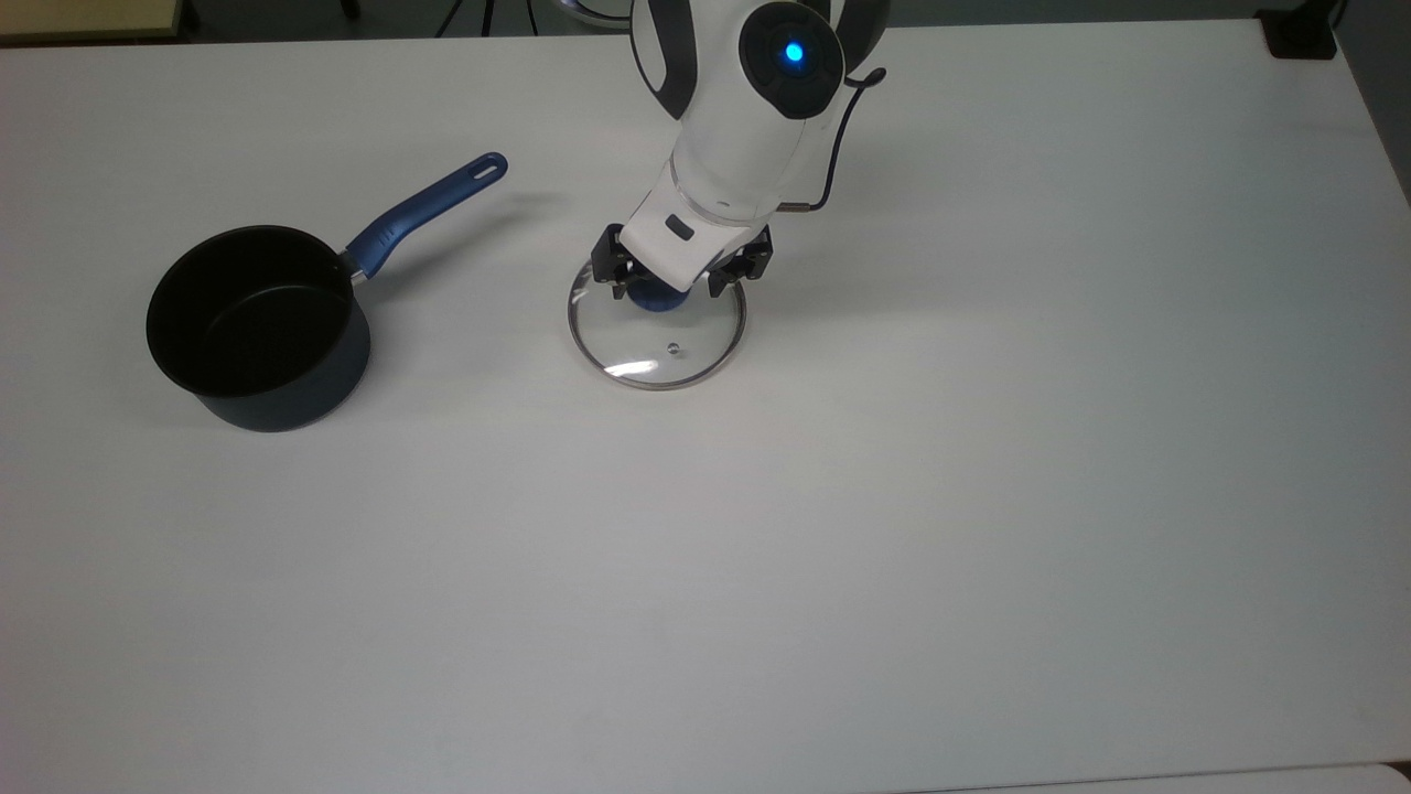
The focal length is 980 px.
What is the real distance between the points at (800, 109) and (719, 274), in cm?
27.1
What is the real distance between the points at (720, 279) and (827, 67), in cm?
31.3
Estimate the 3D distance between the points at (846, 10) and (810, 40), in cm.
9.0
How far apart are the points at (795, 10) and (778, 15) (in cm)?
1.3
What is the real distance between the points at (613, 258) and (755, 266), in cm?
13.0
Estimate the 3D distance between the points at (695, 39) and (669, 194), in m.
0.114
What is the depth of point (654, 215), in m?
0.694
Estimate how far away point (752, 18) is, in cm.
58.2
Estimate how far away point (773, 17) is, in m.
0.584
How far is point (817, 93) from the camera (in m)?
0.587
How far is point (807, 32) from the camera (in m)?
0.589
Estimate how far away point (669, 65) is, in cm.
62.9
